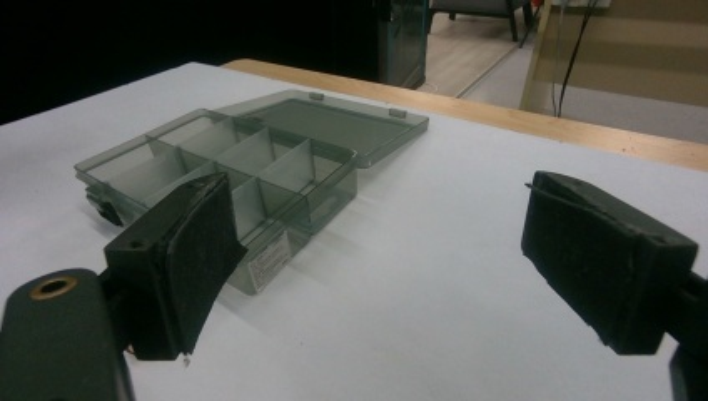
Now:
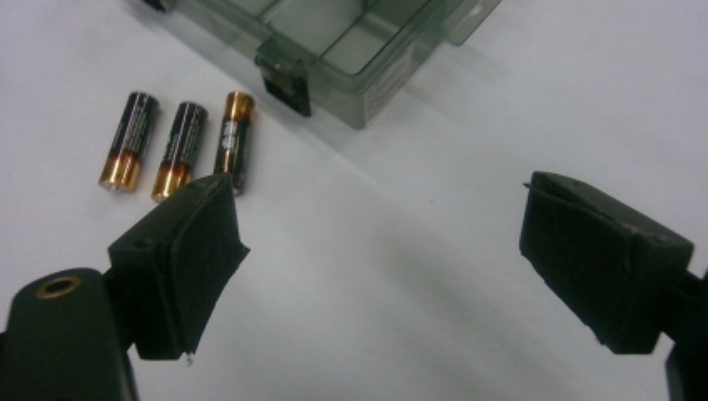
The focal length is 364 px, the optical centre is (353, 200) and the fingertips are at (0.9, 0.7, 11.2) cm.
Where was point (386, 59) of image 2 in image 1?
[265, 241]
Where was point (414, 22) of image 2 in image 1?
[282, 218]
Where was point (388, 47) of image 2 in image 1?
[265, 232]
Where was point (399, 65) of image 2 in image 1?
[279, 247]
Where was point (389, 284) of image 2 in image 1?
out of view
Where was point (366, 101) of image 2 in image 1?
[251, 270]
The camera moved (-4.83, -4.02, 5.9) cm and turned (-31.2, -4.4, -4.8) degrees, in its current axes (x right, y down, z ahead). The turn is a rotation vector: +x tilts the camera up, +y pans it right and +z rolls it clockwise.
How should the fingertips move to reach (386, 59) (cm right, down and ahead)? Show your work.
Match in image 1: (265, 241)
Lens distortion: small
With the camera's turn undone = (265, 241) rotated by (31.2, 4.4, 4.8) degrees = (293, 26)
Shift in x = 293 - 386 = -93 px
Pixels from centre = 293 - 353 = -60 px
Depth = (focal length × move right - pixels from centre × move ahead) / shift = (364 × (-4.83) - (-60) × 5.9) / (-93) = (-1758.12 - (-354)) / (-93) = -1404.12 / (-93) = 15.1 cm
Right of the camera = (x - centre x) × depth / focal length = (386 - 353) × 15.1 / 364 = 1.4 cm
Down from the camera = (y - centre y) × depth / focal length = (59 - 200) × 15.1 / 364 = -5.8 cm
From the fingertips = (right, down, depth) - fingertips = (1.4, -5.8, 15.1) - (0.9, 0.7, 11.2) = (0.5, -6.5, 3.9) cm
Would the fingertips close on that exact spot? no
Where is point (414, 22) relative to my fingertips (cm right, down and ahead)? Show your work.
Match in image 1: (282, 218)
Lens distortion: small
With the camera's turn undone = (282, 218) rotated by (31.2, 4.4, 4.8) degrees = (311, -1)
Shift in x = 311 - 414 = -103 px
Pixels from centre = 311 - 353 = -42 px
Depth = (focal length × move right - pixels from centre × move ahead) / shift = (364 × (-4.83) - (-42) × 5.9) / (-103) = (-1758.12 - (-247.8)) / (-103) = -1510.32 / (-103) = 14.7 cm
Right of the camera = (x - centre x) × depth / focal length = (414 - 353) × 14.7 / 364 = 2.5 cm
Down from the camera = (y - centre y) × depth / focal length = (22 - 200) × 14.7 / 364 = -7.2 cm
From the fingertips = (right, down, depth) - fingertips = (2.5, -7.2, 14.7) - (0.9, 0.7, 11.2) = (1.6, -7.9, 3.5) cm
Would the fingertips close on that exact spot? no
